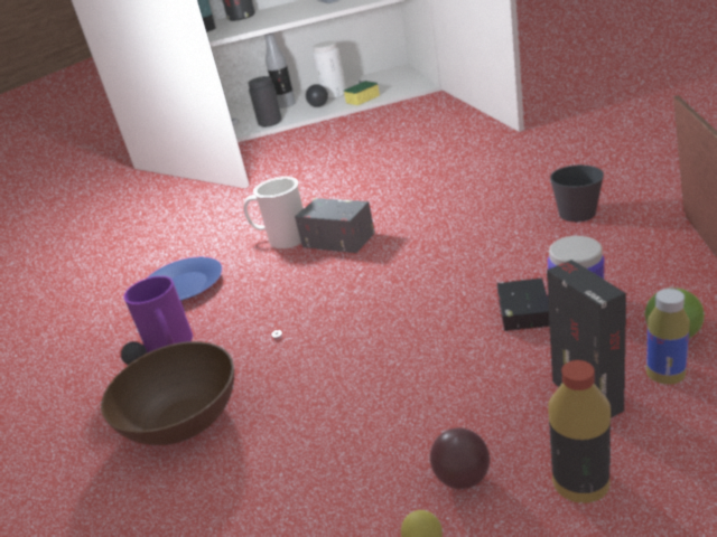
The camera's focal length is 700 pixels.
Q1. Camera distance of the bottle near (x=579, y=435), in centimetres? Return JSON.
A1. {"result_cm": 69.1}

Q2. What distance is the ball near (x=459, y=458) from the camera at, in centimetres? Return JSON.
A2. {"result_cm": 74.8}

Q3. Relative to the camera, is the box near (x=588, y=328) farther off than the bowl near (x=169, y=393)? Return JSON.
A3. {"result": false}

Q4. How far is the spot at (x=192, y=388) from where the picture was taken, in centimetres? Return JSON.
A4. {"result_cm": 101.5}

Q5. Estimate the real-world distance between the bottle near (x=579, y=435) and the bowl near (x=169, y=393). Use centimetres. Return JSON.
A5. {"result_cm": 58.7}

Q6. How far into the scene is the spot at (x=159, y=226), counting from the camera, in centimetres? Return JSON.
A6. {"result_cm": 154.4}

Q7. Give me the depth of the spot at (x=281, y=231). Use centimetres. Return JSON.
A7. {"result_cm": 133.1}

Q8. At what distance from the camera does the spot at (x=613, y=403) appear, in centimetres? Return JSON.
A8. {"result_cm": 82.2}

